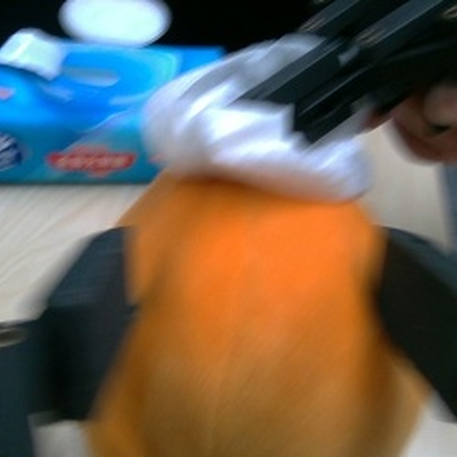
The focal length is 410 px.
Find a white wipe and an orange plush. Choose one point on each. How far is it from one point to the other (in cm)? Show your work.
White wipe: pixel (126, 23), depth ≈ 35.5 cm
Orange plush: pixel (259, 372), depth ≈ 8.8 cm
Gap across the image ≈ 22.5 cm
Depth gap = 35.5 - 8.8 = 26.7 cm
Straight-line distance = √(gap across the image² + depth gap²) = √(22.5² + 26.7²) = 34.9 cm
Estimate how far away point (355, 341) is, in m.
0.082
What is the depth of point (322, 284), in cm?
8.6
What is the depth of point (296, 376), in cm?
8.9
